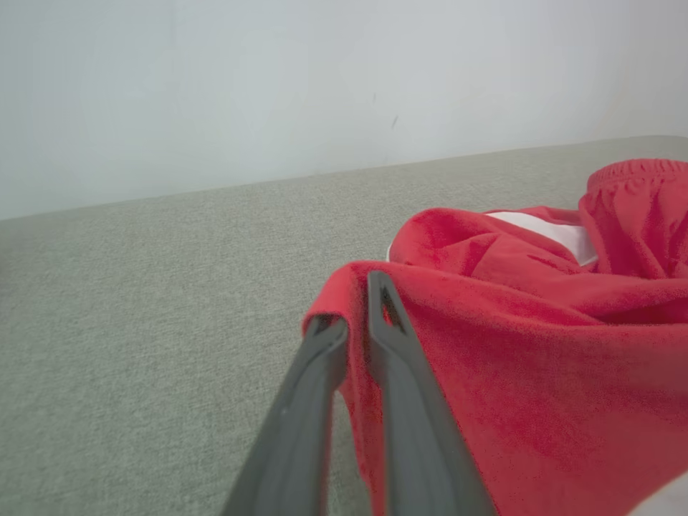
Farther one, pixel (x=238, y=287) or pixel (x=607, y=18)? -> pixel (x=607, y=18)
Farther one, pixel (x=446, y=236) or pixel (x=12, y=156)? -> pixel (x=12, y=156)
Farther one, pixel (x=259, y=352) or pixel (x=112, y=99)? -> pixel (x=112, y=99)
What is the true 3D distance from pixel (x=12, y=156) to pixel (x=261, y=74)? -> 32.0 cm
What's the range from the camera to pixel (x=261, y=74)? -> 45.0 cm
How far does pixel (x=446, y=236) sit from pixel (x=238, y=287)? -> 13.0 cm
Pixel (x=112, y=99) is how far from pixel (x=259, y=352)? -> 41.1 cm
